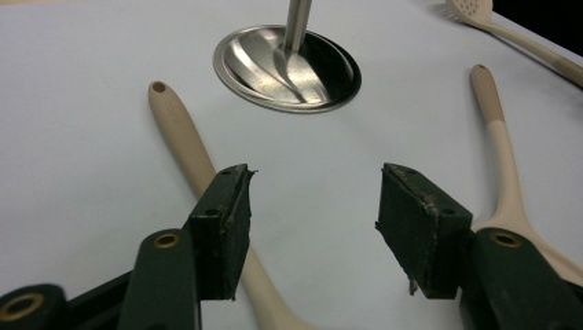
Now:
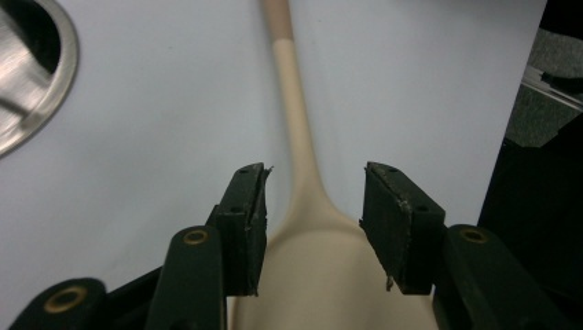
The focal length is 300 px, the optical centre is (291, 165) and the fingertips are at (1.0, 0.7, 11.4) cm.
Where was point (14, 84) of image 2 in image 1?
[304, 88]
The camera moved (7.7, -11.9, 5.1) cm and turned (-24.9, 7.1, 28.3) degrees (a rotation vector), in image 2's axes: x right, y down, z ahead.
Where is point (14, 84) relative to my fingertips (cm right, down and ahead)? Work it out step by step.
Match in image 1: (304, 88)
Lens distortion: small
With the camera's turn undone = (304, 88) rotated by (24.9, -7.1, -28.3) degrees = (181, -62)
Parallax in x = 181 - 14 = 167 px
Pixels from centre = 181 - 291 = -110 px
Depth = (focal length × move right - pixels from centre × move ahead) / parallax = (300 × 7.7 - (-110) × 5.1) / 167 = (2310 - (-561)) / 167 = 2871 / 167 = 17.2 cm
Right of the camera ≈ -16.1 cm
Down from the camera ≈ -4.7 cm
From the fingertips = (right, down, depth) - fingertips = (-16.1, -4.7, 17.2) - (1.0, 0.7, 11.4) = (-17.1, -5.4, 5.8) cm
Is that point where the fingertips would close? no
